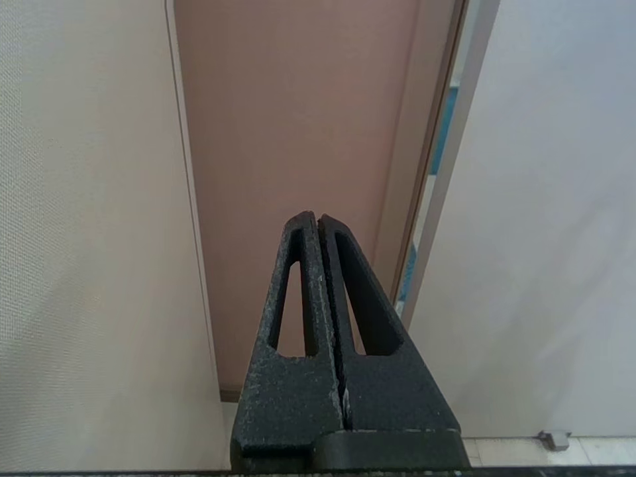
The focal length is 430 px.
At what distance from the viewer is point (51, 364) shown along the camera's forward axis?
250 millimetres

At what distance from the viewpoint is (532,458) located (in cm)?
84.1

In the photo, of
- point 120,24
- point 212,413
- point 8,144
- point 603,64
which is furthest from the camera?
point 212,413

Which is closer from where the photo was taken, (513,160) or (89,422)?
(89,422)

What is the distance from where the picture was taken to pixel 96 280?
1.007ft

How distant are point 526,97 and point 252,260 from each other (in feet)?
1.44

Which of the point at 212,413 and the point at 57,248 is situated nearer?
the point at 57,248

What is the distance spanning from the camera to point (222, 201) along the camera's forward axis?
2.080 ft

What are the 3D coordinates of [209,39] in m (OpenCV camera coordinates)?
(-0.130, -0.238, 0.506)

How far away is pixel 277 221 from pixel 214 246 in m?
0.12

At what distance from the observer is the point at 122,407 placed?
360mm

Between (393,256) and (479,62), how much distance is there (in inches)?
11.39

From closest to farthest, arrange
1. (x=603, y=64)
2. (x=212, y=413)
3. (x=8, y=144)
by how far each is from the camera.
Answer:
(x=8, y=144) < (x=603, y=64) < (x=212, y=413)

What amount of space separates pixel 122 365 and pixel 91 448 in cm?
7.1

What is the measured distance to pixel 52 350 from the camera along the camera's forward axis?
25.2 centimetres

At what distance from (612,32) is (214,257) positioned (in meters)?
0.57

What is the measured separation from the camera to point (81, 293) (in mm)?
285

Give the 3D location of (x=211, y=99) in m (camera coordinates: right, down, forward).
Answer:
(-0.138, -0.179, 0.548)

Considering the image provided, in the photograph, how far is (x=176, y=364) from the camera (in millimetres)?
528

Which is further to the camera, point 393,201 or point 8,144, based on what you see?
point 393,201

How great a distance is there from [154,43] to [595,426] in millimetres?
947

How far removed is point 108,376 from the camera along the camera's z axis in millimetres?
332

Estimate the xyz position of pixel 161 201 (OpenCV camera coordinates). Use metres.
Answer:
(-0.168, -0.040, 0.450)
